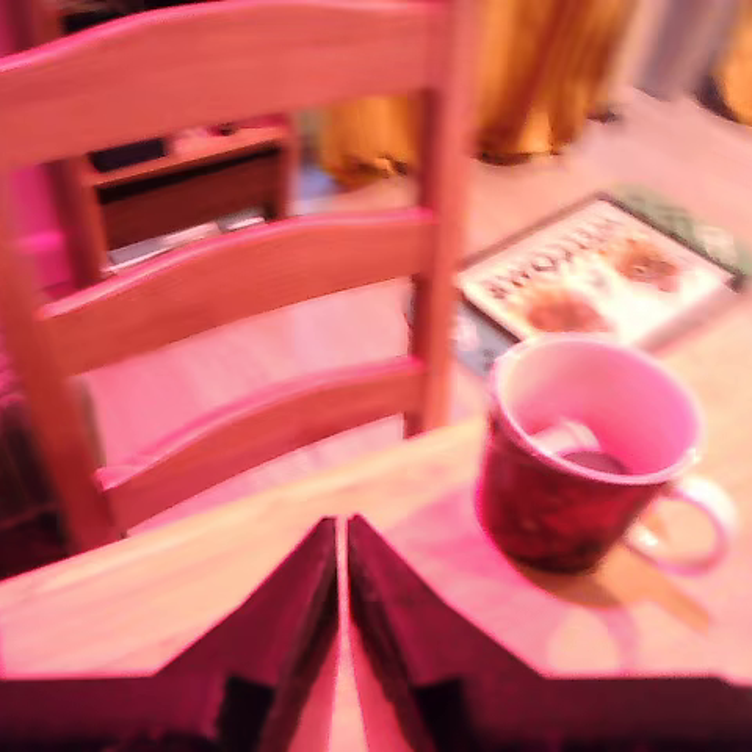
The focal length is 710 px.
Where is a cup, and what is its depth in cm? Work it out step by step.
Location: (594, 430)
Edges: (607, 339), (607, 552)
Apparent size = 552 − 339 = 213 px
Actual size ≈ 9.2 cm
Distance from the camera = focal length × actual size ÷ apparent size = 710 × 9.2 ÷ 213 = 30.7 cm
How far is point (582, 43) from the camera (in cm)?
178.0
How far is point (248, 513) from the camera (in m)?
0.34
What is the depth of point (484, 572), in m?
0.32
